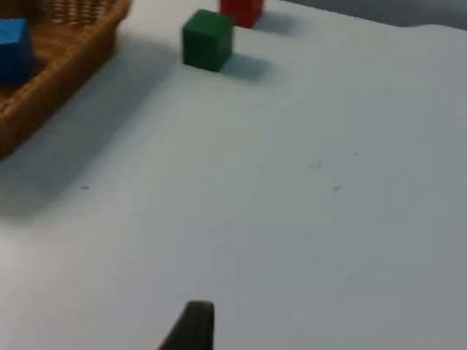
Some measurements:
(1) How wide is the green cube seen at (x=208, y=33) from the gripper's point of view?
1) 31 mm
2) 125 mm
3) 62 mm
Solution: 3) 62 mm
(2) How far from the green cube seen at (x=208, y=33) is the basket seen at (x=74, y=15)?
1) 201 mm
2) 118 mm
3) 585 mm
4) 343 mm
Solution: 1) 201 mm
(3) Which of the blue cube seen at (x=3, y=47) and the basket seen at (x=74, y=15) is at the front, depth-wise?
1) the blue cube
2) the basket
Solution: 1) the blue cube
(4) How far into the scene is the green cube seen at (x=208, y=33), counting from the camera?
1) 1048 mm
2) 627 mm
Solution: 2) 627 mm
